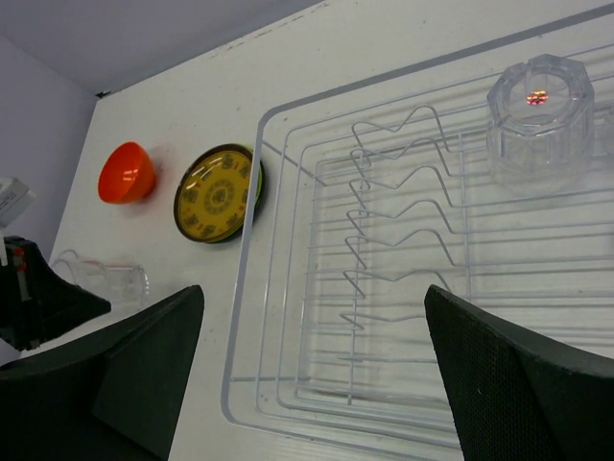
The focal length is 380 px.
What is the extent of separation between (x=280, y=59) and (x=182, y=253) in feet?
1.113

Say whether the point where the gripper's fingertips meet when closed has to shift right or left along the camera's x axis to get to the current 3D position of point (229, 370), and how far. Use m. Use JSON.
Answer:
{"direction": "left", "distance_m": 0.073}

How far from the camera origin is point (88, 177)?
78.9 centimetres

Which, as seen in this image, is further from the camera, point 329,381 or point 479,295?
point 329,381

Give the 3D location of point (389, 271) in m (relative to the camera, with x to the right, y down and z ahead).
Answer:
(0.079, 0.037, 0.398)

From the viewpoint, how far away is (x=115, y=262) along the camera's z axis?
646 mm

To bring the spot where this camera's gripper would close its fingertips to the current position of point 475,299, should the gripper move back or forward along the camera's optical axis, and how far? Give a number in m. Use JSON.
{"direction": "forward", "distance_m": 0.199}

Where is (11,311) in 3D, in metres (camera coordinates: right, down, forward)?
(-0.265, 0.066, 0.325)

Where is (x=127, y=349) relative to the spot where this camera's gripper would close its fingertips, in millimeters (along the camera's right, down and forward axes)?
(-43, 9, -61)

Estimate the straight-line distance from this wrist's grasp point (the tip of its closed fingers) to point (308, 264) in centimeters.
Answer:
29.7

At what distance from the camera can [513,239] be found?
1.139 ft

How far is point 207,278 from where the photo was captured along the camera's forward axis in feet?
1.726

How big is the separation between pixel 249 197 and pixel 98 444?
30.6cm

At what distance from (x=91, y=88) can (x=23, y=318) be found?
76.1cm

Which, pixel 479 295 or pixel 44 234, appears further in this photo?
pixel 44 234

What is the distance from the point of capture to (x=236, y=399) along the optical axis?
44.2 cm

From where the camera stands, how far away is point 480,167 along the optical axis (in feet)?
1.257

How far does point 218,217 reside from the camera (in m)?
0.529

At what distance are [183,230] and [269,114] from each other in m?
0.230

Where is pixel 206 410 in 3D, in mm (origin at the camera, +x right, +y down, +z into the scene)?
(-132, 212, 458)

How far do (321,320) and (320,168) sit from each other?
0.630 feet

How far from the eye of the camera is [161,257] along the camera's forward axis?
1.934 ft

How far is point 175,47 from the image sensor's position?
0.755m

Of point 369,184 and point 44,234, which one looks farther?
point 44,234

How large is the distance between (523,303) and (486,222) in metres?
0.083

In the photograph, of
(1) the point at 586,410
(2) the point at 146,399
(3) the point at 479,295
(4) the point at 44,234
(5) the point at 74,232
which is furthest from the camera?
(4) the point at 44,234

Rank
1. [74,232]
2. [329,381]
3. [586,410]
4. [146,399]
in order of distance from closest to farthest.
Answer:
[586,410] < [146,399] < [329,381] < [74,232]
